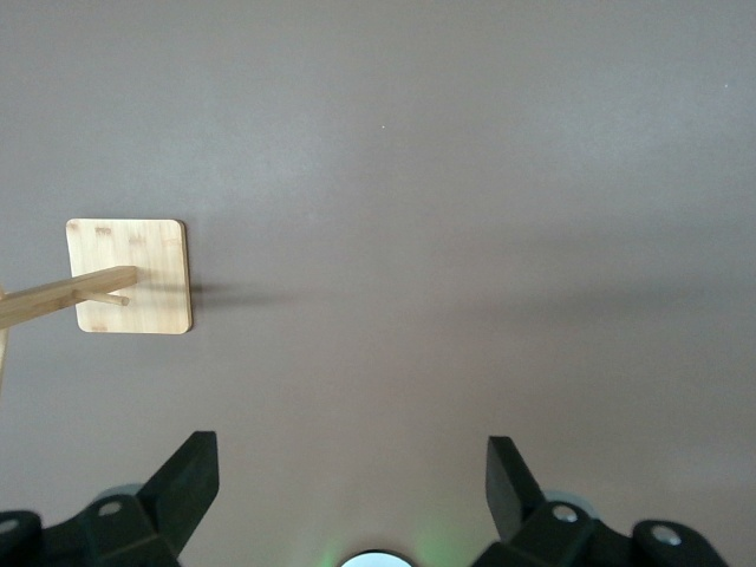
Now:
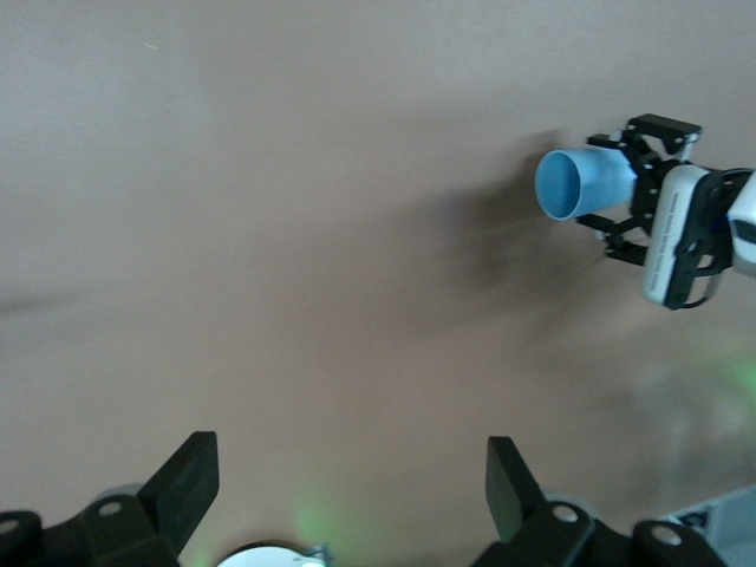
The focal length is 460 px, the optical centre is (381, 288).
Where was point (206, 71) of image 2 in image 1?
[416, 146]
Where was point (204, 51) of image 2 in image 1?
[418, 132]
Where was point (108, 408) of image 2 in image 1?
[291, 393]
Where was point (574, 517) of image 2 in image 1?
on the gripper
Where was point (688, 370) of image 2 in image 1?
out of view
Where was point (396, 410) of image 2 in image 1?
[524, 447]
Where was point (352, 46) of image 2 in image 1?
[526, 133]
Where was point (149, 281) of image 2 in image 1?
[345, 295]
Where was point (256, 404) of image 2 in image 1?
[404, 414]
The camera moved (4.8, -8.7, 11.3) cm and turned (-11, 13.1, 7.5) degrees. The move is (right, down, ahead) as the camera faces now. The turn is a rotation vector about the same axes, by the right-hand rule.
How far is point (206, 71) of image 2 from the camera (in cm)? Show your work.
Same point in image 1: (416, 146)
Lens distortion: small
Corrected for the turn = (416, 146) rotated by (11, -13.1, -7.5) degrees = (282, 42)
Disparity in x = 282 − 206 = 76 px
Pixels from centre = 282 − 381 = -99 px
Depth = (focal length × move right − pixels from centre × move ahead) ÷ disparity = (460 × 4.8 − (-99) × 11.3) ÷ 76 = (2208 − (-1118.7)) ÷ 76 = 3326.7 ÷ 76 = 43.8 cm
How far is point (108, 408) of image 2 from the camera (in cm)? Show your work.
Same point in image 1: (291, 393)
Lens distortion: small
Corrected for the turn = (291, 393) rotated by (11, -13.1, -7.5) degrees = (189, 325)
Disparity in y = 325 − 408 = -83 px
Pixels from centre = 325 − 288 = 37 px
Depth = (focal length × move down − pixels from centre × move ahead) ÷ disparity = (460 × (-8.7) − 37 × 11.3) ÷ (-83) = (-4002 − 418.1) ÷ (-83) = -4420.1 ÷ (-83) = 53.3 cm
